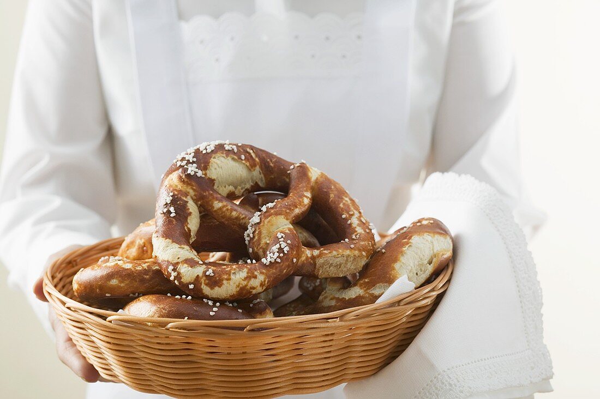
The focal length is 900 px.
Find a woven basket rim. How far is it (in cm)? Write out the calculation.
Pixel: (220, 323)
Edges: (46, 296), (442, 284)
Size in the image = √((442 - 46)² + (296 - 284)²) = 396 px
Physical size ≈ 31.0 cm
Depth = focal length · physical size / size in the image = 900 · 31.0 / 396 = 70.5 cm
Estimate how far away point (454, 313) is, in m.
0.79
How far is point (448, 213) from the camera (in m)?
0.90
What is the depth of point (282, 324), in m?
0.69
